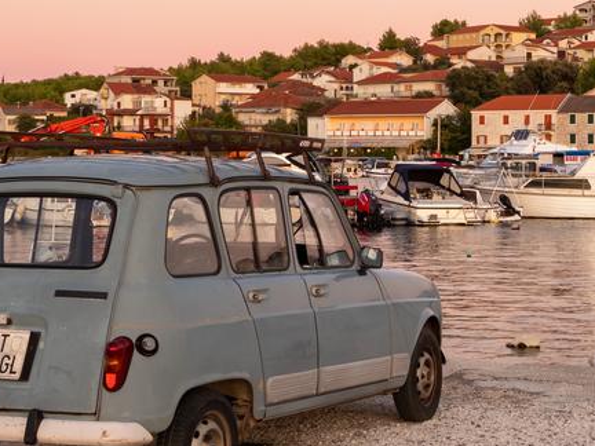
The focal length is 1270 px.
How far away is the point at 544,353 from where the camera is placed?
19179 mm

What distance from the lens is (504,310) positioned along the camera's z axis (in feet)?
85.6

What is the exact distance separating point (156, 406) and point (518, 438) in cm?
326

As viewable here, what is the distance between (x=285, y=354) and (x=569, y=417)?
10.1ft

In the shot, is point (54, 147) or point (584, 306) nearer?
point (54, 147)

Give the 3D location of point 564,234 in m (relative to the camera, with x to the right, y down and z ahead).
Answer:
(11.76, 0.55, 55.21)

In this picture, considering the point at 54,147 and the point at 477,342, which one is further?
the point at 477,342

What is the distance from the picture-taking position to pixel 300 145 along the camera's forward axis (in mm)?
9260

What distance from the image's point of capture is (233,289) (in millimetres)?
7522

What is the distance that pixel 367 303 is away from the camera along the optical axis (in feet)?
28.9

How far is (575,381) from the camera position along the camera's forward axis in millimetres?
12031

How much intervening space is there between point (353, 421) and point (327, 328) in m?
1.67

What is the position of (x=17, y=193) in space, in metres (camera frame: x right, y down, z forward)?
(-1.57, -0.17, 7.42)

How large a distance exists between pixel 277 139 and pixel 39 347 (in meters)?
2.31

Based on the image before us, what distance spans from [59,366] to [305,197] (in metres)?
2.42

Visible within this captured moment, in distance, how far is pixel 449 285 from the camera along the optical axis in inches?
1277

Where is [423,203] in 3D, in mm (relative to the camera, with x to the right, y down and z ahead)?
(6006, -938, 60201)

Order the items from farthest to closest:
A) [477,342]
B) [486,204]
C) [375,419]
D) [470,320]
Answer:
[486,204], [470,320], [477,342], [375,419]

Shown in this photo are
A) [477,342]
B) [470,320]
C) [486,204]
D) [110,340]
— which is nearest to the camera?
[110,340]

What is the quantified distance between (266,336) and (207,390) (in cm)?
56

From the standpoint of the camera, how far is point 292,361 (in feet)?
25.9

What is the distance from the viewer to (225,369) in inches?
286

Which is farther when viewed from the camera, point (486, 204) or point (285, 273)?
point (486, 204)
